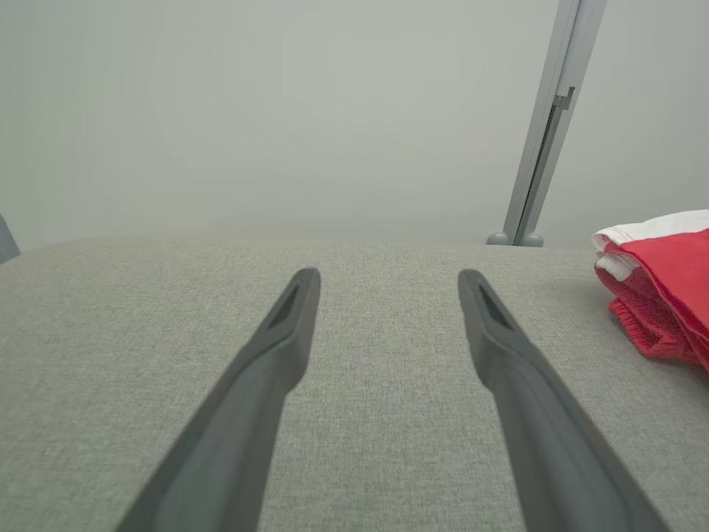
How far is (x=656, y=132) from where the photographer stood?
0.541 meters

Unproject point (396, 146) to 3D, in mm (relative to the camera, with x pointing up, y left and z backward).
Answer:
(203, -71, -601)

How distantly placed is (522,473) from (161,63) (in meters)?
0.701

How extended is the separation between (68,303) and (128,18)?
48.0 cm

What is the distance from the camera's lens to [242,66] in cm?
56.2

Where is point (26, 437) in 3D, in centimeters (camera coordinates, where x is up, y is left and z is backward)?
(-8.6, 16.4, -19.4)

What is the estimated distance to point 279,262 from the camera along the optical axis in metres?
0.342

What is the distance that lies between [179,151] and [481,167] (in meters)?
0.524

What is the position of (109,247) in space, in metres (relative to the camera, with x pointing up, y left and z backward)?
(0.018, 0.241, -0.381)

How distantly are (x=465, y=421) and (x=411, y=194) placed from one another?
503mm

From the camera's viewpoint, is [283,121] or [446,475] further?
[283,121]

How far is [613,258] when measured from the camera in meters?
0.240

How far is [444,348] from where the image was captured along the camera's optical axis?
9.27 inches

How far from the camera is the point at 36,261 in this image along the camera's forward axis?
36.3 centimetres

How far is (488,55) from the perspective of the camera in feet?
1.677

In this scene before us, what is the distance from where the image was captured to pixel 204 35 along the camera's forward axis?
545 mm

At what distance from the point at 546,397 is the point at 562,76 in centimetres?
63.2

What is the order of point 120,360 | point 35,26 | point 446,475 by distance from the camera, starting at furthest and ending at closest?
point 35,26 → point 120,360 → point 446,475

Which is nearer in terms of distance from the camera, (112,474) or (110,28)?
(112,474)

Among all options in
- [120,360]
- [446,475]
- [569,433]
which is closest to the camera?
[569,433]

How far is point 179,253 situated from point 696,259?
42.8 centimetres

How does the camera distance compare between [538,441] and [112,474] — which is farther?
[112,474]

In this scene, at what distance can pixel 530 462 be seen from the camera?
2.35 inches
